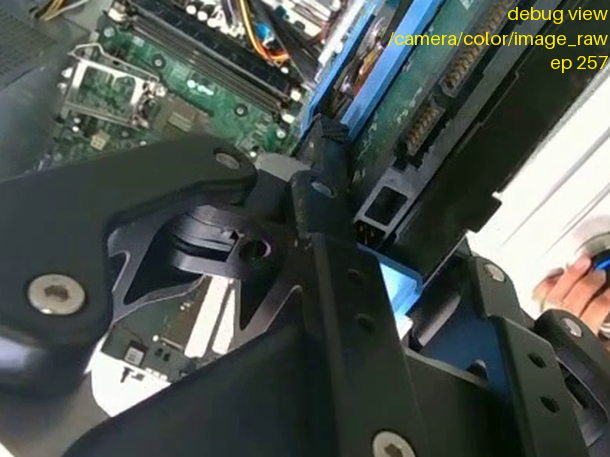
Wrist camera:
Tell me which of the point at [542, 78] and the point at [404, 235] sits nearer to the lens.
The point at [542, 78].
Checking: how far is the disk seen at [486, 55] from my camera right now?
108 mm.
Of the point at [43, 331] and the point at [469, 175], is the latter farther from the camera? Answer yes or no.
Yes.
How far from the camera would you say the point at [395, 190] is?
124 mm.
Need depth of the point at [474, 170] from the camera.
118 mm.
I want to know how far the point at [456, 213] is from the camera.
124 mm.
